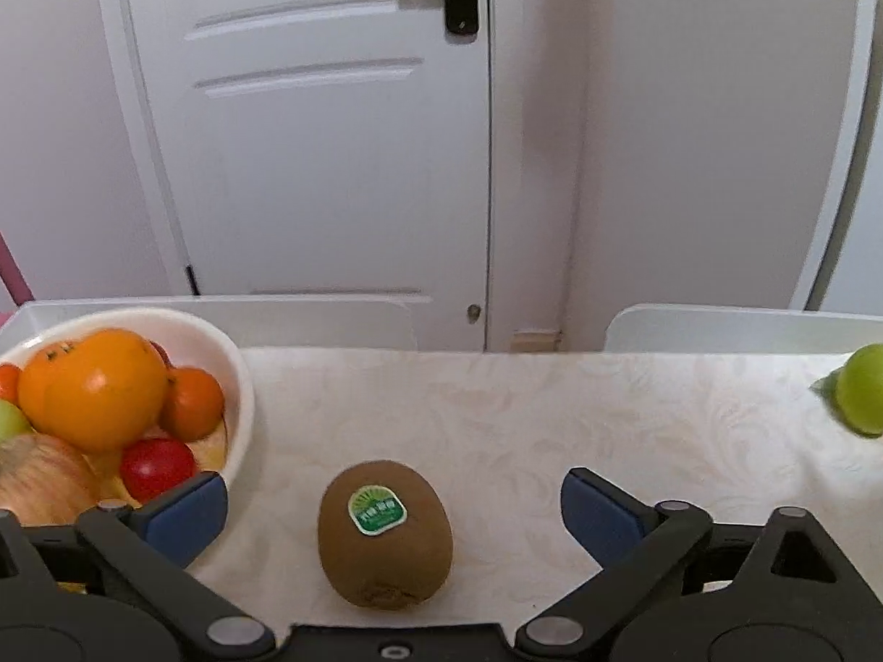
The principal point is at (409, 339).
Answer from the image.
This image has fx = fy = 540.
If the camera's axes are x right, y down, z forward, what are the coordinates of the brown kiwi relative to the camera, in meters?
[-0.003, 0.072, 0.174]
